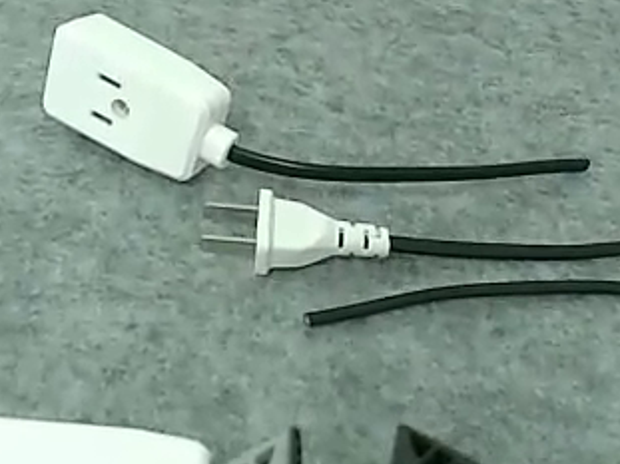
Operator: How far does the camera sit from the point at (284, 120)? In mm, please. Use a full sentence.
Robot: In camera coordinates, the point at (284, 120) has a depth of 305 millimetres.
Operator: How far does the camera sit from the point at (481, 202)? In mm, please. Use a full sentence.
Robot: In camera coordinates, the point at (481, 202) has a depth of 293 millimetres.
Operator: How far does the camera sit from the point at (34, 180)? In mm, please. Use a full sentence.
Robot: In camera coordinates, the point at (34, 180) has a depth of 271 millimetres.
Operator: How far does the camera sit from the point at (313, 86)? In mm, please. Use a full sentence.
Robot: In camera coordinates, the point at (313, 86) has a depth of 320 millimetres.
